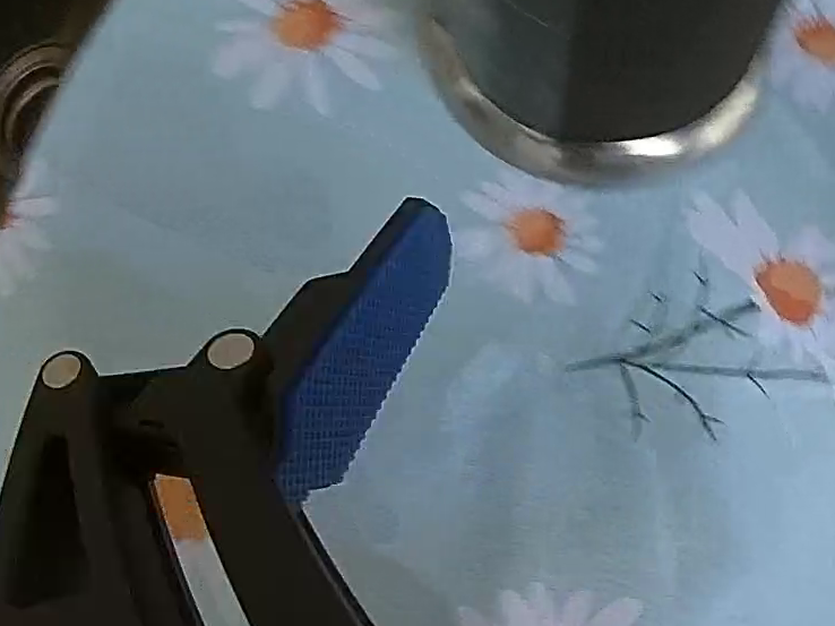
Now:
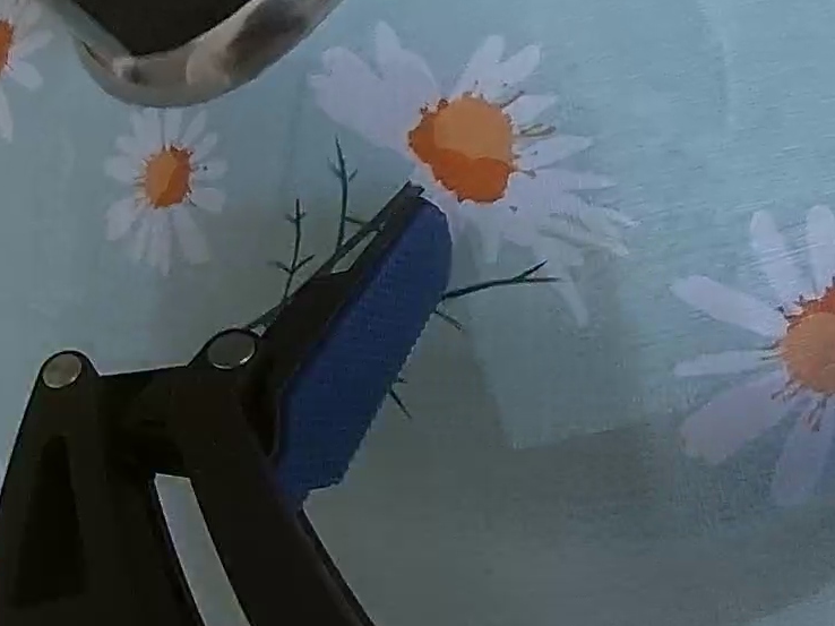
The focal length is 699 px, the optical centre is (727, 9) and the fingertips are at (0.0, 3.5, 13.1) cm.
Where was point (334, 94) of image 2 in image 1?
[701, 227]
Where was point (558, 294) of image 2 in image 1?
[830, 390]
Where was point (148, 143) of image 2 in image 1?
[520, 198]
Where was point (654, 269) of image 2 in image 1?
out of view
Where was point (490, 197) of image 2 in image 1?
[800, 323]
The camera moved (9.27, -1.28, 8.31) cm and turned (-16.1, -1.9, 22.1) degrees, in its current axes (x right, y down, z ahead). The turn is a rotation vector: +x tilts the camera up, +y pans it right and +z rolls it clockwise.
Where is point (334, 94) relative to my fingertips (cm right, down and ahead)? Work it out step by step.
Match in image 1: (701, 227)
Lens distortion: too large to triangulate
Depth ~ 12.5 cm
Right of the camera ~ -8.0 cm
Down from the camera ~ 1.7 cm
Offset = (right, down, depth) - fingertips = (-8.0, 1.7, 12.5) - (0.0, 3.5, 13.1) = (-8.0, -1.8, -0.6) cm
Between the fingers? no
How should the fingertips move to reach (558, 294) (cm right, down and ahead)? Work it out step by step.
Match in image 1: (830, 390)
Lens distortion: too large to triangulate
Depth ~ 11.0 cm
Right of the camera ~ -2.9 cm
Down from the camera ~ 4.9 cm
Offset = (right, down, depth) - fingertips = (-2.9, 4.9, 11.0) - (0.0, 3.5, 13.1) = (-2.9, 1.4, -2.1) cm
Between the fingers? maybe
